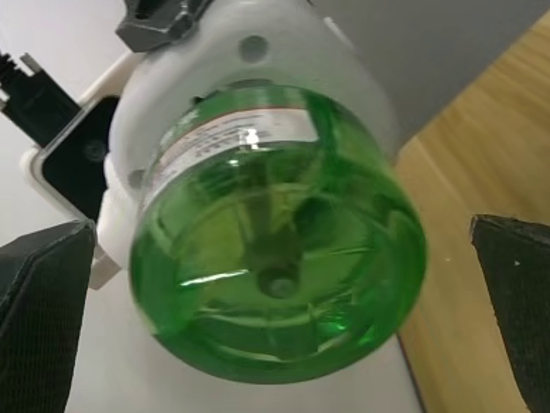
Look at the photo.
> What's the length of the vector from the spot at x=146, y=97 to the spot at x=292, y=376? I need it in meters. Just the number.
0.065
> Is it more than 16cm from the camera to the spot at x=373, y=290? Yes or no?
no
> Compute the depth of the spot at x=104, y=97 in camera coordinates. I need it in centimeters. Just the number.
18.6
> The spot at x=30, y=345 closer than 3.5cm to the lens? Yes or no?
no
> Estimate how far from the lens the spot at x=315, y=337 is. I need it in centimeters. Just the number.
10.9
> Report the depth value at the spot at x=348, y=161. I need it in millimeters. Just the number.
94
